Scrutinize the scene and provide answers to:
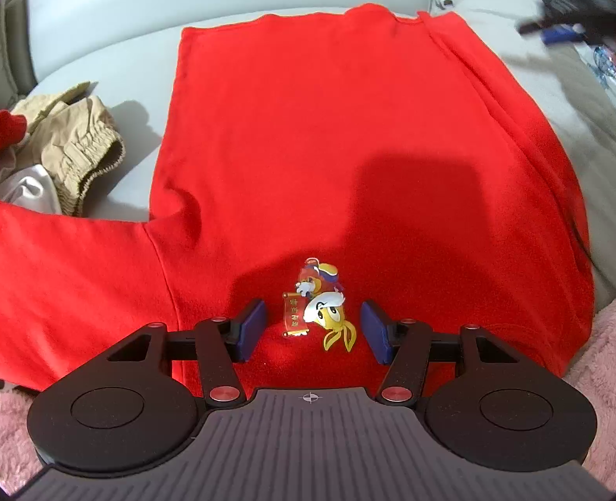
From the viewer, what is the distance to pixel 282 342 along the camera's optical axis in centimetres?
15.5

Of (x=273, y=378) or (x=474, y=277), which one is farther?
(x=474, y=277)

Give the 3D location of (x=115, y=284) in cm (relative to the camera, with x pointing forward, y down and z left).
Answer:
(14.8, 2.1, 11.6)

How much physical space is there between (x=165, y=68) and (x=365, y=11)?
0.30m

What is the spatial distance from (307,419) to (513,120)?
37.2 cm

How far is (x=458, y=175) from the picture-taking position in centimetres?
22.7

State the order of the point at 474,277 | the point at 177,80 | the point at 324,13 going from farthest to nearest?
1. the point at 324,13
2. the point at 177,80
3. the point at 474,277

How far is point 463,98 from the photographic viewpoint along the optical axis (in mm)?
280

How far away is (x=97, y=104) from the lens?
210 millimetres

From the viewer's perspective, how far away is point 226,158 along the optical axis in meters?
0.23

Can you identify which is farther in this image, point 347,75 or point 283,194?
point 347,75

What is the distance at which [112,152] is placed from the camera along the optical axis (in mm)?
200

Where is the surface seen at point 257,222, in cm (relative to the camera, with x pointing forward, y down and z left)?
(19.6, -1.9, 3.5)

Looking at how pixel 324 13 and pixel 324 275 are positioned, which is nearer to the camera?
pixel 324 275

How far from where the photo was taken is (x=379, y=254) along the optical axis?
0.615 feet

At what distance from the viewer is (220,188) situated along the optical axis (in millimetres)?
210

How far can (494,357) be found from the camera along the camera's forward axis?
77 mm

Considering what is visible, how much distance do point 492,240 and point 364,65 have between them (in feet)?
0.79

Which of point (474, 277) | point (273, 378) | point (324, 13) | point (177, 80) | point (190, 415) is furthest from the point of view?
point (324, 13)

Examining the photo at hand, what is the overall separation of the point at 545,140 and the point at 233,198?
342 mm

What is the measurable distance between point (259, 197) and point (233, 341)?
5.16 inches

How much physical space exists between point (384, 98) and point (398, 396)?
284mm

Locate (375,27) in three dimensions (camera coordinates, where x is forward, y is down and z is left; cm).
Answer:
(32.6, -32.5, -9.6)
